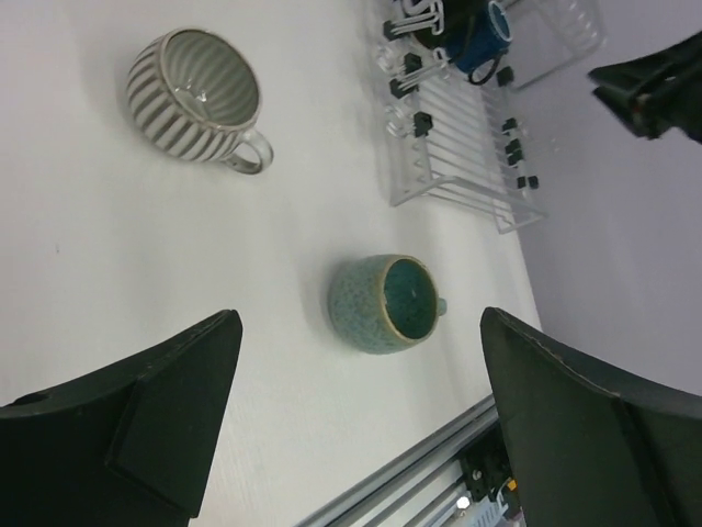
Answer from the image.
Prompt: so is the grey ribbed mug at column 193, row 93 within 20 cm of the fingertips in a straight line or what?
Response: nope

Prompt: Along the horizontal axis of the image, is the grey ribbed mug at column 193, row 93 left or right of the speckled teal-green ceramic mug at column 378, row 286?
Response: left

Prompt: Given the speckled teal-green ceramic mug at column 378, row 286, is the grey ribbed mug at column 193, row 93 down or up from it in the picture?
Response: up

